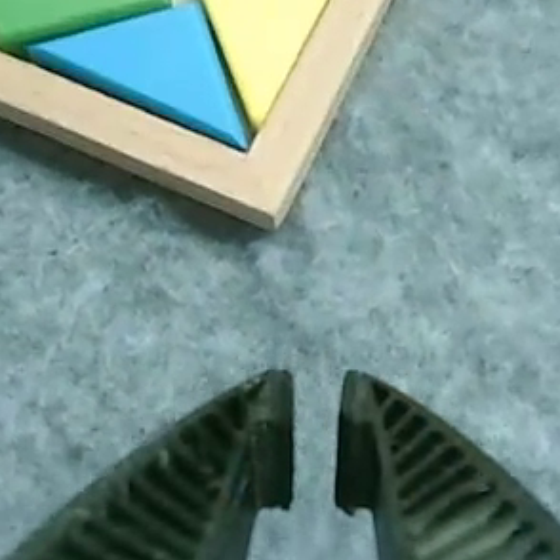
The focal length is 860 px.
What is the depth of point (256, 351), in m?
0.157
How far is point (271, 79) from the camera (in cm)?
16.5
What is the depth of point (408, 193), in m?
0.168
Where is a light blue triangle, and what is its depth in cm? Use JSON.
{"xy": [157, 61], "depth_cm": 16.5}
